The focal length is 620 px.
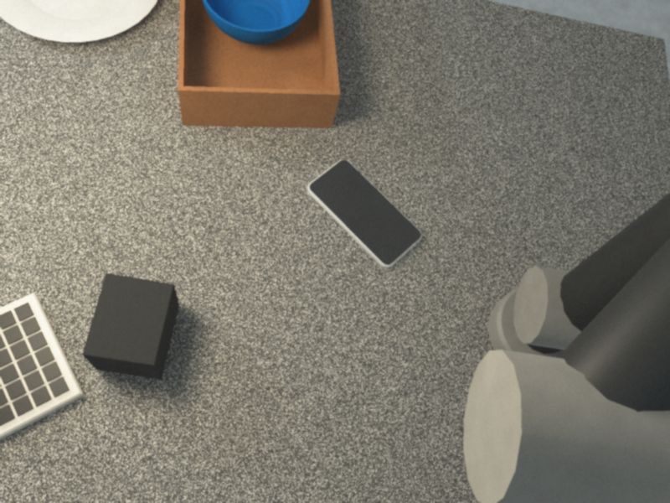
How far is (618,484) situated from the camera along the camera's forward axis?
0.31 m

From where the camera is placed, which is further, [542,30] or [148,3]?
[542,30]

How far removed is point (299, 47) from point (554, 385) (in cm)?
69.6

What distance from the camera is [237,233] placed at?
0.77 meters

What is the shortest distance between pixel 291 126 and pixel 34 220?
342 mm

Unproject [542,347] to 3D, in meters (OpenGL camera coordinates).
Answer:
(0.241, -0.111, -0.715)

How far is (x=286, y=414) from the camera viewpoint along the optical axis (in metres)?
0.69

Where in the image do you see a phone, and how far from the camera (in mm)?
(364, 213), 797 mm

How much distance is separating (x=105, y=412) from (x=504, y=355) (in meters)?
0.48

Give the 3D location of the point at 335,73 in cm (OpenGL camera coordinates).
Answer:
(0.1, 22.9, -79.4)

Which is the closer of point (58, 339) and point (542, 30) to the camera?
point (58, 339)

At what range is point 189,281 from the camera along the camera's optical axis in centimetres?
73.4

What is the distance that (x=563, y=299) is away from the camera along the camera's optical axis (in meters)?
0.64

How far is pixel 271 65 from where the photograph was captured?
0.87 m

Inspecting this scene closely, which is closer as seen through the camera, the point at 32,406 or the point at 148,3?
the point at 32,406

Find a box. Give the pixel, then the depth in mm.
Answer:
(132, 326), 631 mm

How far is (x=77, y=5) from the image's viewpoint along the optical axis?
860mm

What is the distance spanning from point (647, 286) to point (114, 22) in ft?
2.53

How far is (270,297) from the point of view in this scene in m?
0.74
